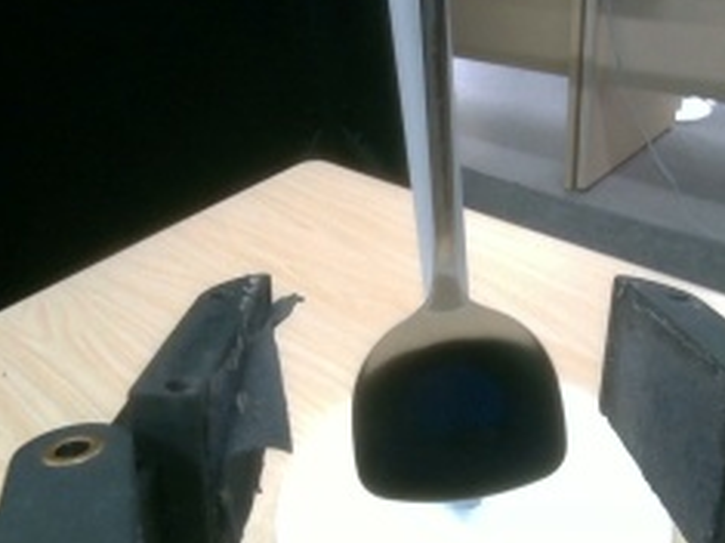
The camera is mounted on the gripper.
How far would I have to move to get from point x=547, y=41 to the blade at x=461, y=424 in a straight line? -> It's about 74.0 inches.
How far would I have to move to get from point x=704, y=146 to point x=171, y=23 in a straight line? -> It's about 71.6 inches.
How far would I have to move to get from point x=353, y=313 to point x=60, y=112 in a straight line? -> It's about 33.3 inches.
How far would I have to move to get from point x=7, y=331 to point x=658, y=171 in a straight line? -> It's about 81.1 inches.
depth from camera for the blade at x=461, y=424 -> The camera is 8.2 inches from the blade at x=461, y=424.
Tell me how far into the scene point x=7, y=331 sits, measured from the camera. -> It's about 21.9 inches away.
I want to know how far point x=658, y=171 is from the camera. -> 84.5 inches from the camera.
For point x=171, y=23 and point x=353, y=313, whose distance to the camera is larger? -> Point x=171, y=23 is further.
